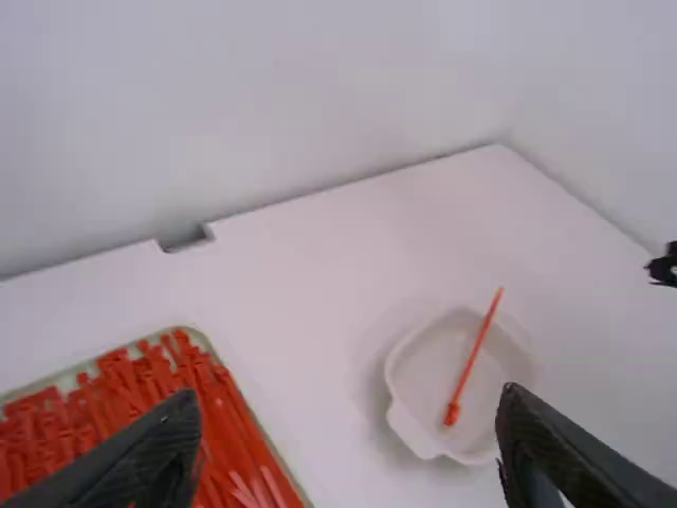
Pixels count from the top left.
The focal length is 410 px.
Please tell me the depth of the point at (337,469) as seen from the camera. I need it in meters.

It's roughly 0.378 meters from the lens.

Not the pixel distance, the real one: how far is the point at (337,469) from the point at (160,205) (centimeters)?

Around 35.6 centimeters, point to point.

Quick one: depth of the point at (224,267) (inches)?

About 19.7 inches.

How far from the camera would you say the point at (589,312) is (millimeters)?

Roughly 646 millimeters.

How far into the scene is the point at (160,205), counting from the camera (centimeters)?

It's about 49.5 centimeters away.

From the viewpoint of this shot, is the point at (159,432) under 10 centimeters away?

yes

